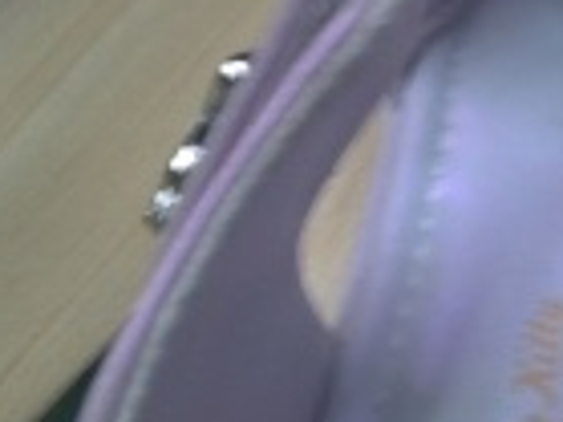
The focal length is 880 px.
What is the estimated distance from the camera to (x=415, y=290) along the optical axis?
94 mm

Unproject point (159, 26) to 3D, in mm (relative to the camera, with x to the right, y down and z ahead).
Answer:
(-19, -30, 154)

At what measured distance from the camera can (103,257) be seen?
0.420 feet

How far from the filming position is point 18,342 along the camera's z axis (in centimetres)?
12.2

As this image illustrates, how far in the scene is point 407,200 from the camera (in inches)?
3.95

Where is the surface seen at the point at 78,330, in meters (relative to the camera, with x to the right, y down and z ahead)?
(-0.026, 0.016, 0.122)

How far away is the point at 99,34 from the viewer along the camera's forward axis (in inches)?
6.06

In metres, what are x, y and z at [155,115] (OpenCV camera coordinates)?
(-0.018, -0.014, 0.142)

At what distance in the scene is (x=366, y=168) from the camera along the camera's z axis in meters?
0.12

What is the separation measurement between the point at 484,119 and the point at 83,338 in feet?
0.19

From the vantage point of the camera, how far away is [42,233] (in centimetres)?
13.2

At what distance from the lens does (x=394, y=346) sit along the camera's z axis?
0.300 feet

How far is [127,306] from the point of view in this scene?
122 mm
